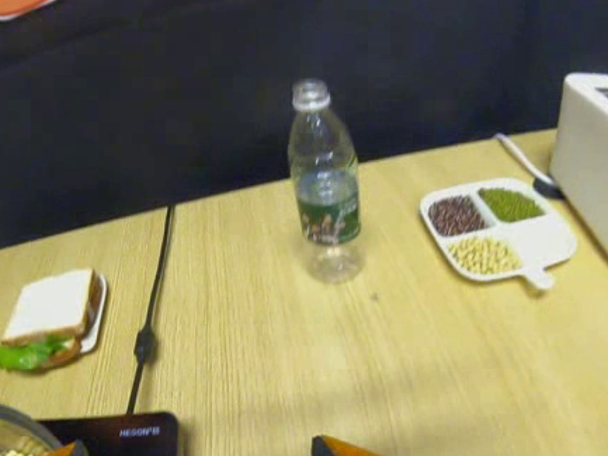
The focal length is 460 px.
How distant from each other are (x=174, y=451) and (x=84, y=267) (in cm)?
35.9

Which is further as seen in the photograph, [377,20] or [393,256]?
[377,20]

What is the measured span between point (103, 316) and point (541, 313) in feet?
1.522

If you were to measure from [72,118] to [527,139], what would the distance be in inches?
27.13

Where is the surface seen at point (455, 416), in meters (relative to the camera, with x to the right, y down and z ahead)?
(0.131, 0.164, 0.320)

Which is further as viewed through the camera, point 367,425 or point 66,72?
point 66,72

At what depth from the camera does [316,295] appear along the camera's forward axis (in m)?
0.459

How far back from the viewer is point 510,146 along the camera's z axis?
2.038 ft

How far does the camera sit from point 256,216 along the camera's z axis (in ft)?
1.947

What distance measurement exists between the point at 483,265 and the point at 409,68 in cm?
35.6

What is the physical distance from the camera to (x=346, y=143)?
0.387 m

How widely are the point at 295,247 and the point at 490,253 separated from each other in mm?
225

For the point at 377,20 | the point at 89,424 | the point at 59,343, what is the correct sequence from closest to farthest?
1. the point at 89,424
2. the point at 59,343
3. the point at 377,20

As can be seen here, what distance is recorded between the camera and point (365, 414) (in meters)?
0.333

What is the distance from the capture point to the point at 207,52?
535 millimetres

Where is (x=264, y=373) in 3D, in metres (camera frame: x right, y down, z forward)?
(-0.031, 0.146, 0.380)

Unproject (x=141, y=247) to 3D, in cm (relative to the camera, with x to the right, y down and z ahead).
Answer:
(-21.5, 2.9, 56.7)

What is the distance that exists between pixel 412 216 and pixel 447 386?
25.5cm

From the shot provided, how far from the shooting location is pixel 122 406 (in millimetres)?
351

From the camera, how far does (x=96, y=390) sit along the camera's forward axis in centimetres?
36.6

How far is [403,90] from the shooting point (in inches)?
25.19

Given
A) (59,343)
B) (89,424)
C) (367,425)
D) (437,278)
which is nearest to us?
(89,424)

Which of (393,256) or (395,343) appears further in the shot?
(393,256)
